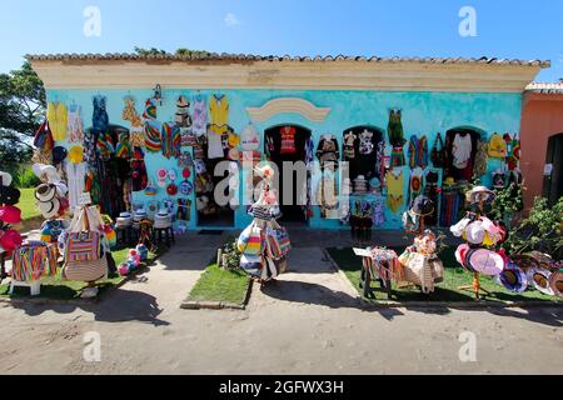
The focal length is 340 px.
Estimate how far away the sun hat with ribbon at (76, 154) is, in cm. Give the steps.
Endpoints: (75, 144), (75, 163)
True span ≈ 32.8 cm
Span in the image = 163 − 144 = 19 px
Depth = focal length × true span / span in the image = 340 × 32.8 / 19 = 586.9 cm
